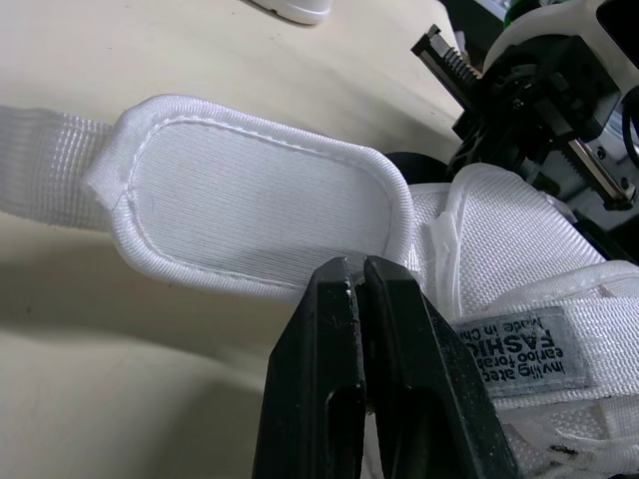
What's the camera's distance to the padded strap seen at [259, 199]? -> 0.095 metres.
Going by depth from the camera, is the spot at pixel [59, 124] the nearer one relative to the spot at pixel [528, 165]? -> Yep.
What's the depth of the spot at pixel [452, 277] in this frame? -> 0.104 metres.
At what distance from the camera does the spot at pixel [225, 209] appear? -> 0.093 metres.
Where along the depth axis is the spot at pixel [455, 336], counting from the camera? -> 0.066 metres.
